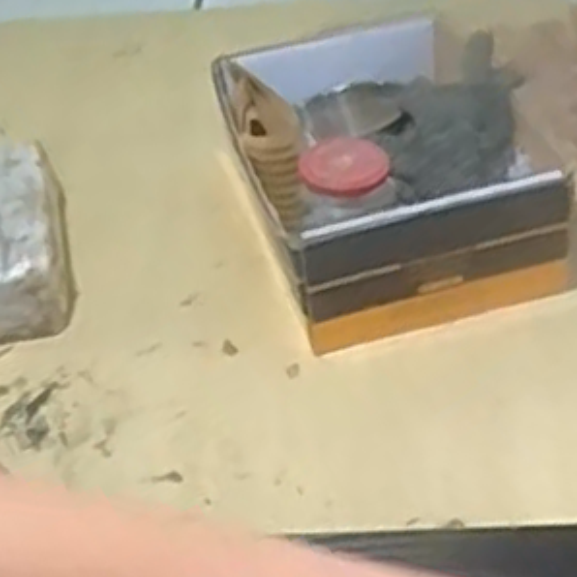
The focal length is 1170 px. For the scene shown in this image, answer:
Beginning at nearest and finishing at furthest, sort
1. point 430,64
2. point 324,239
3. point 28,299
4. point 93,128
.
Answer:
1. point 324,239
2. point 28,299
3. point 430,64
4. point 93,128

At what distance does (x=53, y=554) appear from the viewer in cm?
21.6

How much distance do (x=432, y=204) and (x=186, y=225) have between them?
0.933 feet

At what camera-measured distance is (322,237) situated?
2.764ft

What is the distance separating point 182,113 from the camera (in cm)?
123.0

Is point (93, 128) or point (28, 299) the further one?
point (93, 128)

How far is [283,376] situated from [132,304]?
0.590ft

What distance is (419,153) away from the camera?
95.1 centimetres

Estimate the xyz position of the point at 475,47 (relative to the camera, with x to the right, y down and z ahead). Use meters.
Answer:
(0.162, -0.209, 1.023)

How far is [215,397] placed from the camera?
2.880ft

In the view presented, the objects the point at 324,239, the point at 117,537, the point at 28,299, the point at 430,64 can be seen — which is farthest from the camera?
the point at 430,64

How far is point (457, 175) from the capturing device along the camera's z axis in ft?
3.081

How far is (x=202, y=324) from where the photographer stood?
95.0 cm

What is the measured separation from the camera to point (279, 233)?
2.760ft

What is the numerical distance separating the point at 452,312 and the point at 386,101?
23.5 cm

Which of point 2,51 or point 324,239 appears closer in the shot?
point 324,239

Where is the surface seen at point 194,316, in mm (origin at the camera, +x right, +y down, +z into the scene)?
(-76, 23, 958)

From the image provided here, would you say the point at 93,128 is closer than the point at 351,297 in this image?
No

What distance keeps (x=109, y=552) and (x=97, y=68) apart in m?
1.188

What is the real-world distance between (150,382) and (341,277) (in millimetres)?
170

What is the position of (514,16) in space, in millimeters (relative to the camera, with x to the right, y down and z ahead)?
(249, -300, 1302)

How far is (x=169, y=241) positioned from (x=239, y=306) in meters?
0.133

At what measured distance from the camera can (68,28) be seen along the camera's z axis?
1482 mm
